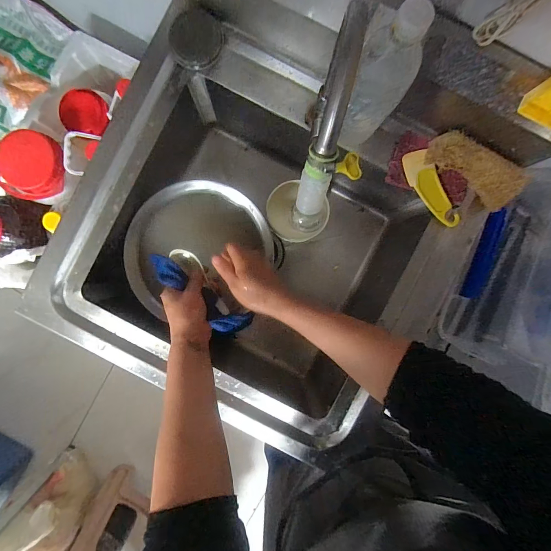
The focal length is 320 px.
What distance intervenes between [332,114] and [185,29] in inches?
15.09

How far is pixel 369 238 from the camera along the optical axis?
2.291ft

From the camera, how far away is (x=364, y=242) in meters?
0.702

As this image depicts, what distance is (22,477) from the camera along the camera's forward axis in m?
1.174

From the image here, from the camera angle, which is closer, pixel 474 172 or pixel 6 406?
pixel 474 172

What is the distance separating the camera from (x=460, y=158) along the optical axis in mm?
470

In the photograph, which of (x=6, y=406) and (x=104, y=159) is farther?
(x=6, y=406)

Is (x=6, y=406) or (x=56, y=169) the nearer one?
(x=56, y=169)

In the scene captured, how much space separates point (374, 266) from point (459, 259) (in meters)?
0.198

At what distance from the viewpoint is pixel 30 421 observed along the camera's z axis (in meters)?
1.268

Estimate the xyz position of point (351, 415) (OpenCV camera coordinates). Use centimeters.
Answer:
(12.0, 22.4, 51.7)

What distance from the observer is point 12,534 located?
3.179 feet

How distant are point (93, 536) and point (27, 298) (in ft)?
3.177

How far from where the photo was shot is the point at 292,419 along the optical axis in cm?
52.4

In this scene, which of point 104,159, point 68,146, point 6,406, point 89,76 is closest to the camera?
point 104,159

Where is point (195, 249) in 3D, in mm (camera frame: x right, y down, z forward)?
(-160, -52, 624)

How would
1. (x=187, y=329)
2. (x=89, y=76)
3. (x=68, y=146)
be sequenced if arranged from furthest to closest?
(x=89, y=76) > (x=68, y=146) > (x=187, y=329)

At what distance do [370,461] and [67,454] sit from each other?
4.158ft

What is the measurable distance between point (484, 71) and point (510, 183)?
15.6 cm

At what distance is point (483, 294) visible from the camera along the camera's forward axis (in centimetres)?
61.3

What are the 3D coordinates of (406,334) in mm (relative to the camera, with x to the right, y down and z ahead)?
(205, 92, 515)

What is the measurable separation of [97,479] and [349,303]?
4.054 ft

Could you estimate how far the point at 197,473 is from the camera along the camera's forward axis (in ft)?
1.190
